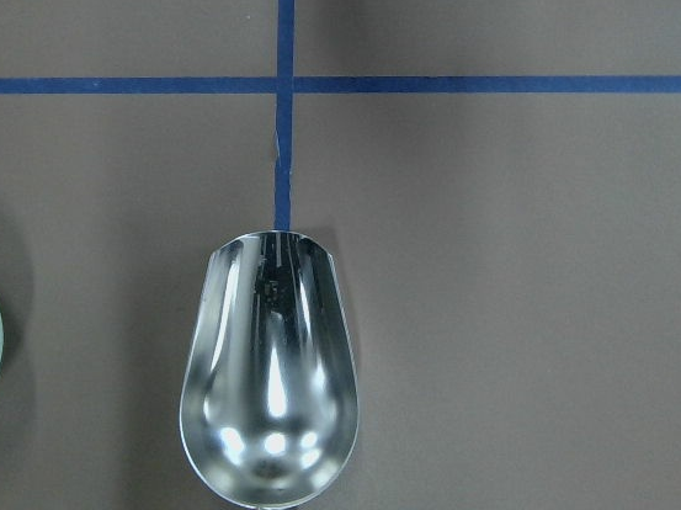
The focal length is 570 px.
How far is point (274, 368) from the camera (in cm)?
31.8
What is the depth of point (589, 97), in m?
0.338
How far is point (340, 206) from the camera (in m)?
0.346
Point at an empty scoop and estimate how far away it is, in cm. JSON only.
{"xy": [269, 376], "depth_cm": 31.8}
